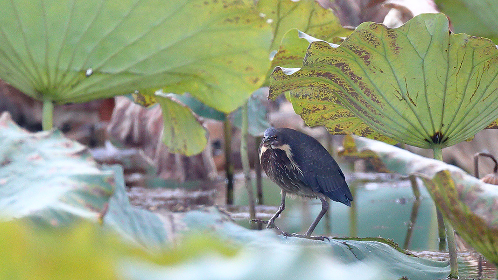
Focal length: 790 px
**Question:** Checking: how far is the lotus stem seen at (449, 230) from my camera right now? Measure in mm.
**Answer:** About 1536 mm

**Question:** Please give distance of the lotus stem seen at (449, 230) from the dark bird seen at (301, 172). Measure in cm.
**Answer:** About 37.5 cm

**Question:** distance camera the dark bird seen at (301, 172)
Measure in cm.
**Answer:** About 177.2 cm

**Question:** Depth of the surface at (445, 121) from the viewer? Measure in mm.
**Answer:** About 1524 mm

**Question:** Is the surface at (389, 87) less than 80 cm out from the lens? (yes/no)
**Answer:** No

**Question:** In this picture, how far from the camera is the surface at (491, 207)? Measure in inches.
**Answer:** About 51.0 in

